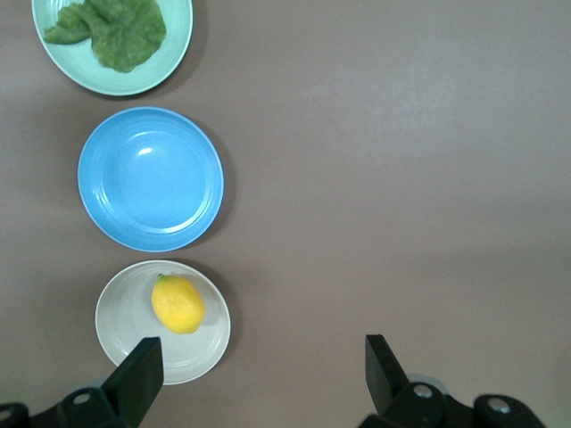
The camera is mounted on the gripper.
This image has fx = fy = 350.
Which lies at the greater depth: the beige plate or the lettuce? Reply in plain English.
The beige plate, by depth.
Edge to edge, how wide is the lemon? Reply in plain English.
Looks like 0.07 metres.
